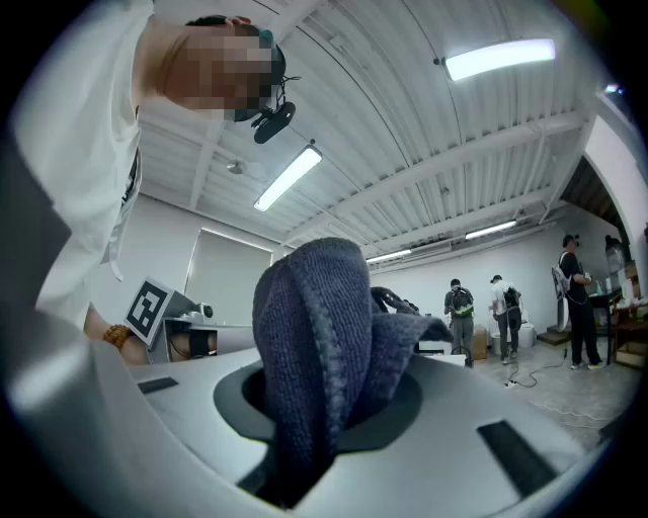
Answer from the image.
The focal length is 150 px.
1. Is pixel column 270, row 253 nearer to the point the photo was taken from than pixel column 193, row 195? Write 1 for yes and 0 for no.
0
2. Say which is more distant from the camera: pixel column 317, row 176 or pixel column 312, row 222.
pixel column 312, row 222
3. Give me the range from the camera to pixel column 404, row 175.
1.81 metres
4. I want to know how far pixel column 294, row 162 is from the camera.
1.45 metres
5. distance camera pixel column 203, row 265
2.54 metres
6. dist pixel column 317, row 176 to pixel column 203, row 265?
2.69 metres
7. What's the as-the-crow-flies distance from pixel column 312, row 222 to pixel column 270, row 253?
1.40 metres
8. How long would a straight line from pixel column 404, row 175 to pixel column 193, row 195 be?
3.39 metres
